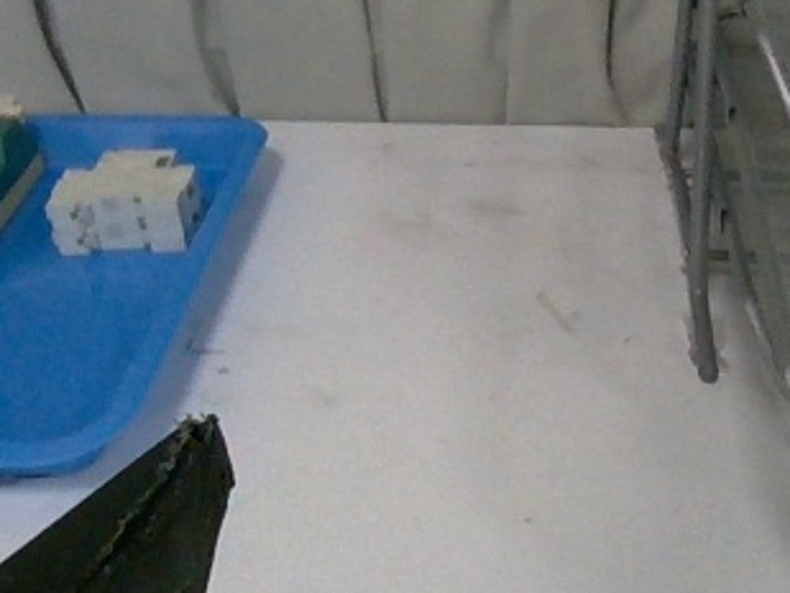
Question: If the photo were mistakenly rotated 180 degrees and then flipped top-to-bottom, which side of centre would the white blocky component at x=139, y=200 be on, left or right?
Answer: right

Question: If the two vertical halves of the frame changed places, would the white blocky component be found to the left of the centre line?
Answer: no

